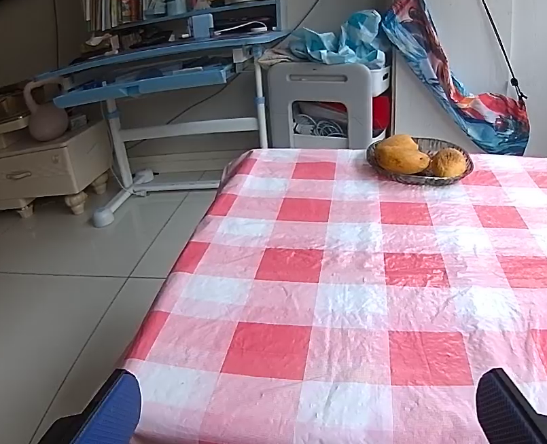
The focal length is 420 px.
### Which lies at a shorter distance from the camera: the spot at (461, 299) or the spot at (9, 278)? Tell me briefly.
Going with the spot at (461, 299).

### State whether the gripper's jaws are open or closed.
Open

### How far away does the red-and-white checked tablecloth at pixel (411, 290) sit from the point where this was shot? Tell me briefly.
0.331 m, roughly.

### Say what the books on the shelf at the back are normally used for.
Reading

### Compare the depth of the blue desk at pixel (166, 72) and the spot at (100, 117); which is closer to the camera? Tell me briefly.
The blue desk at pixel (166, 72) is nearer the lens.

### Say how far the spot at (284, 336) is from the spot at (461, 299). Tell me briefly.
Close to 0.148 m.

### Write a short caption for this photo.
Fruit basket on a checked tablecloth

